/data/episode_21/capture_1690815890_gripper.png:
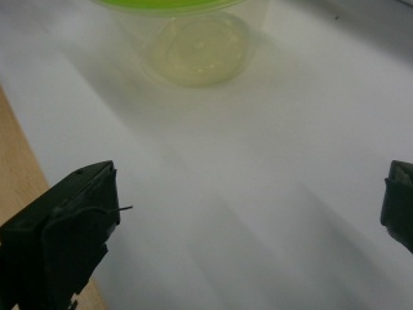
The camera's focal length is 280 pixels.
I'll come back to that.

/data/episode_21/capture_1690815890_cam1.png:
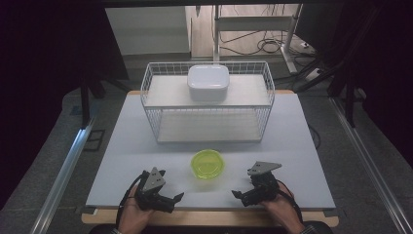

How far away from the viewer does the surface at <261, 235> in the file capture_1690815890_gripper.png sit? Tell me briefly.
12.3cm, roughly.
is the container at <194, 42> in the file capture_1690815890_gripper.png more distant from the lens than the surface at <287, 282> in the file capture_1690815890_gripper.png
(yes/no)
Yes
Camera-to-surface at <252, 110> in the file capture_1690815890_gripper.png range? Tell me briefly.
About 15.6cm from the camera.
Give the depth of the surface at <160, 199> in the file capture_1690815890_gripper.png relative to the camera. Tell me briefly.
13.9cm or so.
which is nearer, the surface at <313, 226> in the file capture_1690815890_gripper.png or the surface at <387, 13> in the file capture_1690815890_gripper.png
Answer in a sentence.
Pretty sure it's the surface at <313, 226> in the file capture_1690815890_gripper.png.
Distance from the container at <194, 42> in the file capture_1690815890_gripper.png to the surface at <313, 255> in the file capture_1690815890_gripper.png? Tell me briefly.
Approximately 14.9cm.
